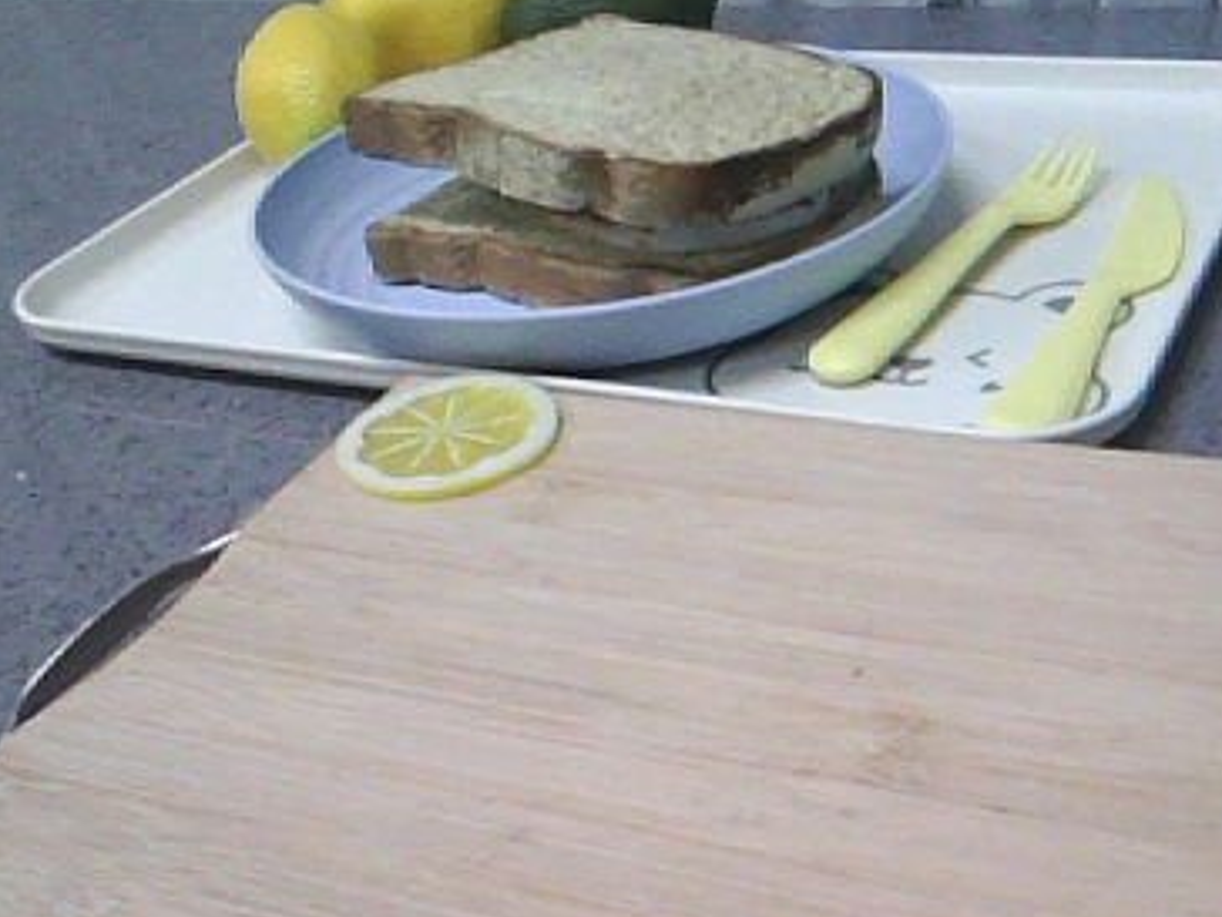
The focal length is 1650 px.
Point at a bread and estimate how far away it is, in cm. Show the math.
Location: (646, 125)
Endpoints: (399, 79), (868, 164)
Apparent size = √((868 − 399)² + (164 − 79)²) = 477 px
Real size ≈ 15.0 cm
Depth = focal length × real size / apparent size = 1650 × 15.0 / 477 = 51.9 cm
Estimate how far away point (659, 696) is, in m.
0.343
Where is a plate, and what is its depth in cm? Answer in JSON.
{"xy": [317, 209], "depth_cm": 55.4}
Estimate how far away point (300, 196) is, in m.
0.550
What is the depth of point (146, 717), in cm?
35.8
